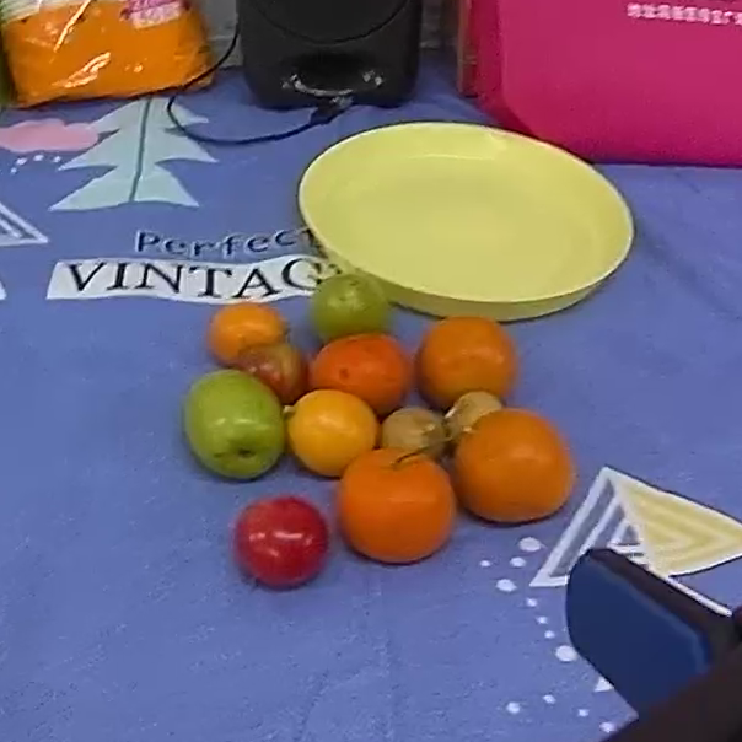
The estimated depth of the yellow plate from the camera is 519 millimetres.
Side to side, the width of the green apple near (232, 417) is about 39 millimetres.
